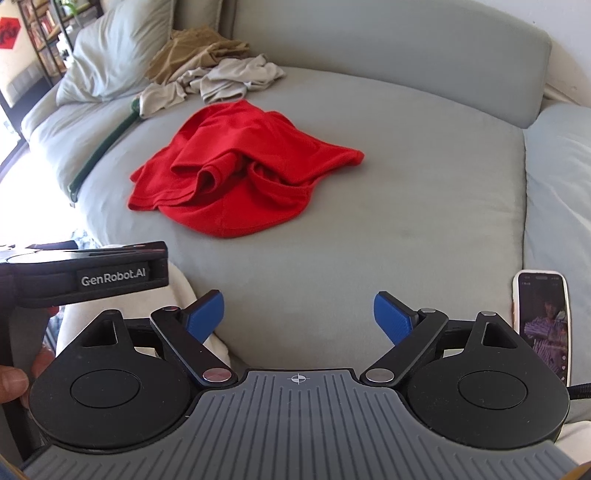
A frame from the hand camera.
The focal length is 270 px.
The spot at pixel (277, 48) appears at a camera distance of 64.2cm.
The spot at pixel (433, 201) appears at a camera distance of 33.7cm.
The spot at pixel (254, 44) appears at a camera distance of 66.8cm.
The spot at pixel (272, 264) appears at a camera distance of 29.4cm.
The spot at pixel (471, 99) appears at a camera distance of 47.2cm.
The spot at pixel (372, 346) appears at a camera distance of 23.8cm.
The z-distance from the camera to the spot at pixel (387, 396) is 5.0cm.
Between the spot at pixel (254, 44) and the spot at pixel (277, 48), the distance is 9.1cm.
